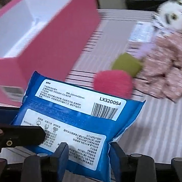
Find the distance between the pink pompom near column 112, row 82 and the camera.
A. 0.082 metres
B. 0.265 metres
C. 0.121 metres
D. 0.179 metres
B
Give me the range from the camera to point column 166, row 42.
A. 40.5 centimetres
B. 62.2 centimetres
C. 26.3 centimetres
C
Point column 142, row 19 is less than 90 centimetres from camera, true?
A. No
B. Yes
B
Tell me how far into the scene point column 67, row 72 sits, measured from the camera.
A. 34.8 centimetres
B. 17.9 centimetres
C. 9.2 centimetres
A
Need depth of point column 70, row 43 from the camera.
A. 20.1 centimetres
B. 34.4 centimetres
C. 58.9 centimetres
B
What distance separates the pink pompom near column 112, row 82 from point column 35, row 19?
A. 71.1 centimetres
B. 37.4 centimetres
B
